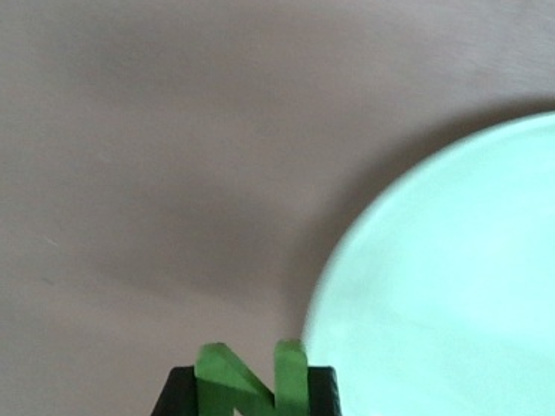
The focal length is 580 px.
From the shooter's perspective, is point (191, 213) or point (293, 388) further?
point (191, 213)

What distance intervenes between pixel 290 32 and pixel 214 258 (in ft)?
0.312

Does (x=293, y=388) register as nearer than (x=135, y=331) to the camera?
Yes

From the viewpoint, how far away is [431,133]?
21.3cm

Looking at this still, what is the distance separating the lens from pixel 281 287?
0.238 m

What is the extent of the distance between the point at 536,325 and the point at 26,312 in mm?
215

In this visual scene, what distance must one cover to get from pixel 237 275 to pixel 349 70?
0.307ft

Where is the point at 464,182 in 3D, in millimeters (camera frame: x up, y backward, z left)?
(9, -209, -68)

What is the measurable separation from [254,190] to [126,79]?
65 millimetres

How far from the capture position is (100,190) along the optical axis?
9.32 inches

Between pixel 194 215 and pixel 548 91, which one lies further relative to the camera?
pixel 194 215

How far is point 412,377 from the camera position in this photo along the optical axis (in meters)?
0.238

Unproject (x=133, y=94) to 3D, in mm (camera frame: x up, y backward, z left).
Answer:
(44, -224, 56)

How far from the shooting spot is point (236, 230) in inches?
9.21

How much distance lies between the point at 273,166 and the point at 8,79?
11.1 cm

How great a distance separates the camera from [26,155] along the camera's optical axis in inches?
9.31

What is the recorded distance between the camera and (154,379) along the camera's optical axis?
25.9cm

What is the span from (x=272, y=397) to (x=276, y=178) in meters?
0.095

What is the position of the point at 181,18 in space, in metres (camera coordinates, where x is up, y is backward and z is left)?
(0.071, -0.213, 0.036)

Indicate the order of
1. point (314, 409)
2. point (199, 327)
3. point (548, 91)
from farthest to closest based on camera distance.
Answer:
point (199, 327)
point (548, 91)
point (314, 409)

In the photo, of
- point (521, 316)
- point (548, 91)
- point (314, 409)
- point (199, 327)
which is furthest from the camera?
point (199, 327)

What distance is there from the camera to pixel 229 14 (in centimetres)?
21.1

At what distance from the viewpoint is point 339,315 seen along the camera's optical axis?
0.219 m
